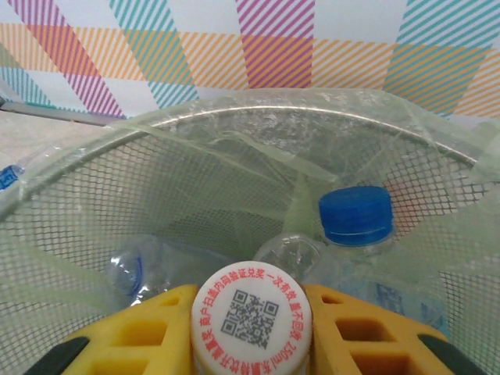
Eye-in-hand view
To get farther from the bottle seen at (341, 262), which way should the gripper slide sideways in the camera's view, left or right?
Left.
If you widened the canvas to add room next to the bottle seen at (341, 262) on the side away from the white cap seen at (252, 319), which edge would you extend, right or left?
Right.
